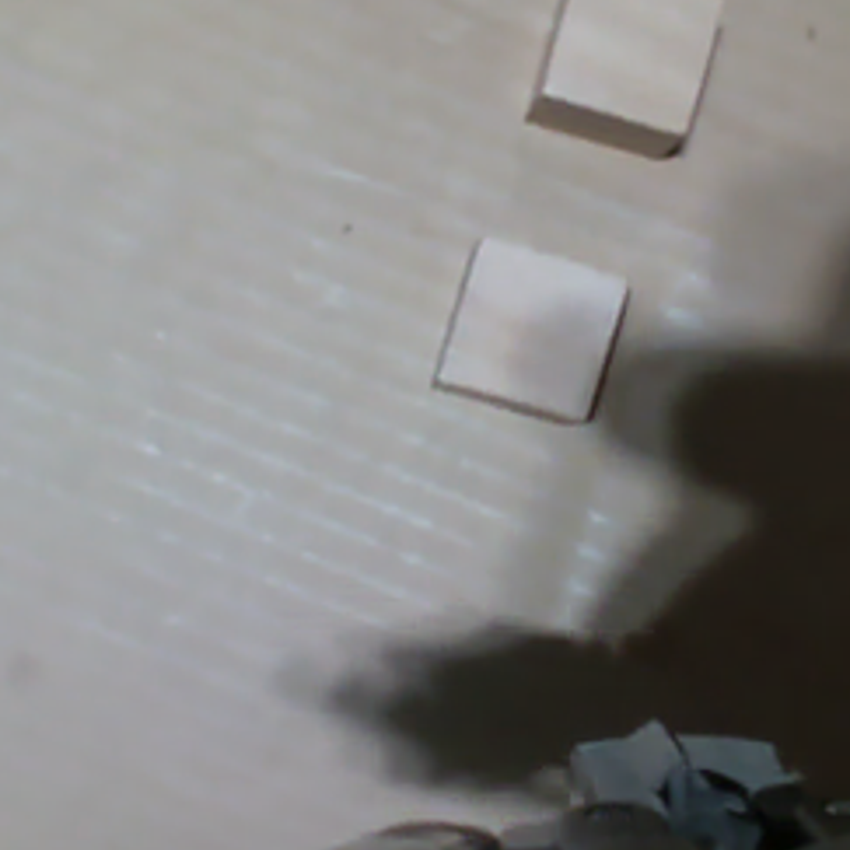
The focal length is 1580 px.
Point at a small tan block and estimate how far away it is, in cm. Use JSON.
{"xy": [634, 29], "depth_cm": 32.0}
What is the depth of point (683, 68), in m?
0.32
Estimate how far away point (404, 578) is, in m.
0.35
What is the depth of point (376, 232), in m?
0.35
